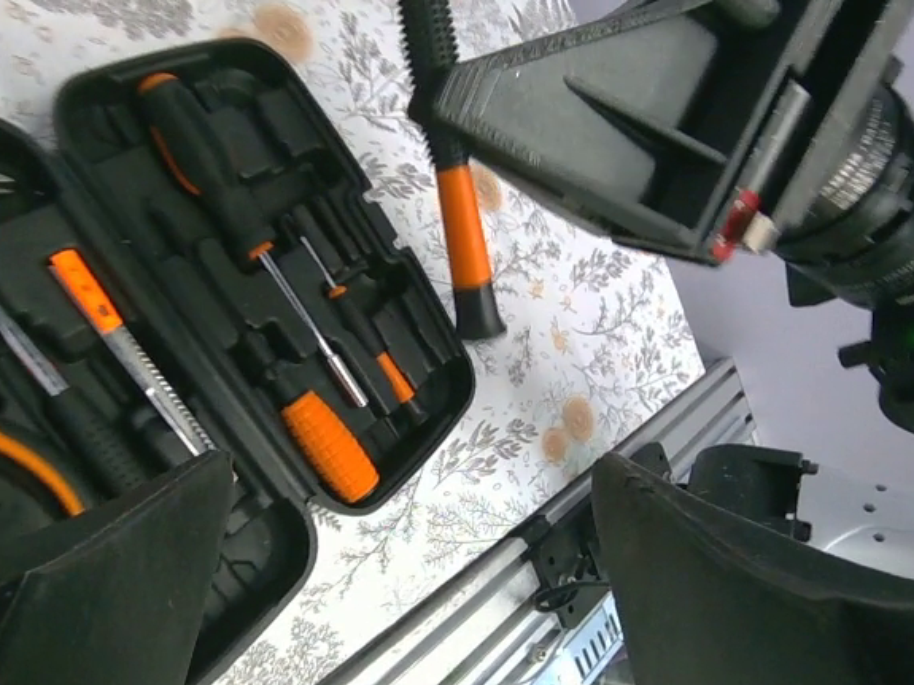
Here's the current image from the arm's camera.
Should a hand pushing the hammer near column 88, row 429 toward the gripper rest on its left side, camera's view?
yes
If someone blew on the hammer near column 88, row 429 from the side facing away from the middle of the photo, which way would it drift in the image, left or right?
right
